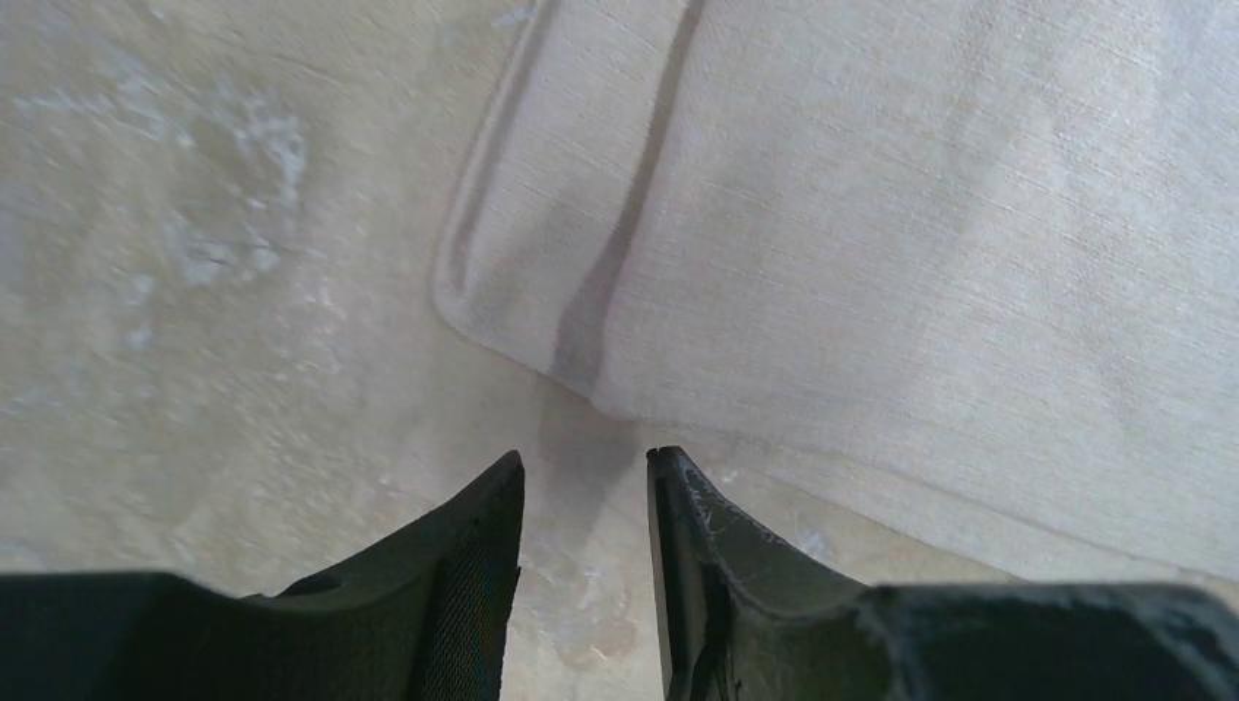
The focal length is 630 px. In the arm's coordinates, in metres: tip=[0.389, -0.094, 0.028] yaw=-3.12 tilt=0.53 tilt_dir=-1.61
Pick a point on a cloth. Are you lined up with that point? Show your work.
Cloth: at (840, 225)
Going straight down, the gripper lands at: (596, 435)
Offset right in the image: about 0.059 m
Offset up in the image: about 0.054 m
Image right, in the arm's axes = (cos(yaw), sin(yaw)) = (cos(-3.12), sin(-3.12)) = (-1.000, -0.022)
Image up, in the arm's axes = (-sin(yaw), cos(yaw)) = (0.022, -1.000)
Move = offset right * image right + offset up * image up = 0.059 * (-1.000, -0.022) + 0.054 * (0.022, -1.000) = (-0.058, -0.055) m
New position = tip + move = (0.389, -0.094) + (-0.058, -0.055) = (0.331, -0.149) m
Distance to move = sqrt((-0.058)^2 + (-0.055)^2) = 0.080 m
Lined up (within 0.02 m)? 0.080 >= 0.02, so no
